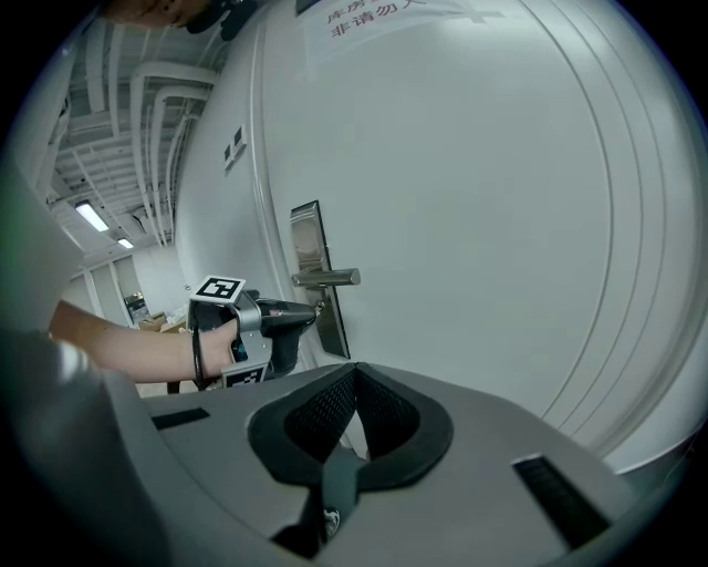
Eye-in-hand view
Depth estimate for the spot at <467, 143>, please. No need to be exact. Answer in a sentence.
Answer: That's 14cm.
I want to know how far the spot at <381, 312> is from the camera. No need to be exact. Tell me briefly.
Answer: Somewhere near 27cm.
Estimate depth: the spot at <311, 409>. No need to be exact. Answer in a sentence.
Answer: The spot at <311, 409> sits about 6cm away.
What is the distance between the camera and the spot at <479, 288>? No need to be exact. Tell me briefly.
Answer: Roughly 19cm from the viewpoint.
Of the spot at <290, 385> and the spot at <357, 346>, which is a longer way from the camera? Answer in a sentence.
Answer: I think the spot at <357, 346>.
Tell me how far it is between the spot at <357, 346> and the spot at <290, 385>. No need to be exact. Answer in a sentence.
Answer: It comes to 27cm.
